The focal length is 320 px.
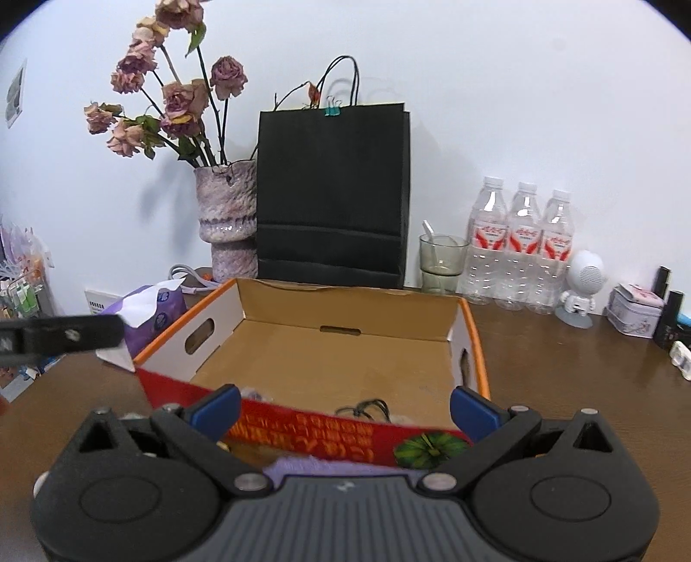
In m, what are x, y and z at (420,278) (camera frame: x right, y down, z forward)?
(0.139, -0.064, 0.594)

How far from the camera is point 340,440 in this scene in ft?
0.78

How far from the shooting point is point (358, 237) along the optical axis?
0.49 m

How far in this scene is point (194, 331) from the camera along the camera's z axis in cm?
36.3

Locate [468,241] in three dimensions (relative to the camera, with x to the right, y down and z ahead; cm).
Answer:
(21.1, -12.1, 51.8)

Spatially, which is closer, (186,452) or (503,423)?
(186,452)

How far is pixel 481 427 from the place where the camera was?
0.10 meters

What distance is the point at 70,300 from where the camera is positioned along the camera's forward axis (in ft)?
3.58

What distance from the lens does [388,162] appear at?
1.384 ft

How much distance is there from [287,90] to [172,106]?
0.24 metres

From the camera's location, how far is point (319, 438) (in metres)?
0.24

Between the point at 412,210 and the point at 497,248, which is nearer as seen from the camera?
the point at 497,248

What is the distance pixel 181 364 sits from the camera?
337mm

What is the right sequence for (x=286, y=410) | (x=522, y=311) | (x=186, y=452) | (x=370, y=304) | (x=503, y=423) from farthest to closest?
(x=522, y=311) > (x=370, y=304) > (x=286, y=410) > (x=503, y=423) > (x=186, y=452)

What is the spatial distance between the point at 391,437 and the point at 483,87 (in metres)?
0.55

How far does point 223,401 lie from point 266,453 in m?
0.19

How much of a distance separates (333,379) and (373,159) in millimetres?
311

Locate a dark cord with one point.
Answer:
[357, 411]
